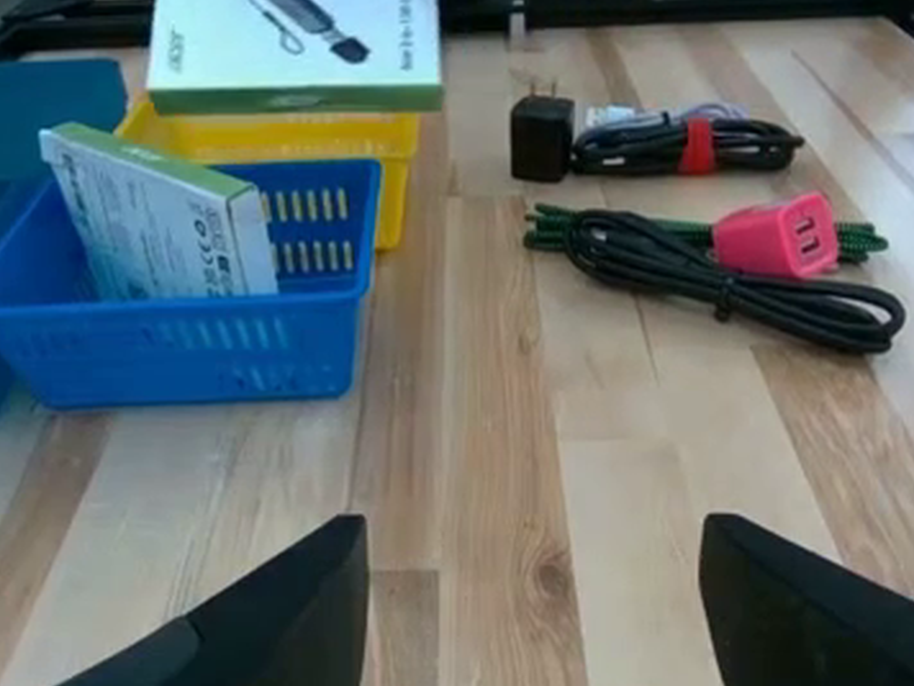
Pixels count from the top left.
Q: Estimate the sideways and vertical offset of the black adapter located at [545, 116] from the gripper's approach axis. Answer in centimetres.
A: 3.1cm to the right, 5.0cm up
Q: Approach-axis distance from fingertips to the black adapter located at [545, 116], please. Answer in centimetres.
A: 39.3cm
